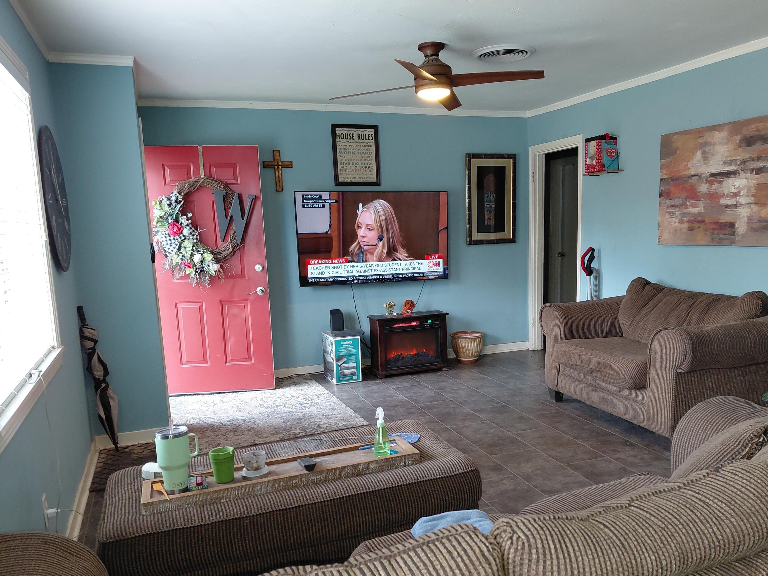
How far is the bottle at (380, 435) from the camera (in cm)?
251.7
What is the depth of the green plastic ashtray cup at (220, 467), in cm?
230.1
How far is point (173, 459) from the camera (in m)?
2.183
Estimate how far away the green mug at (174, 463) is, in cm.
223.8
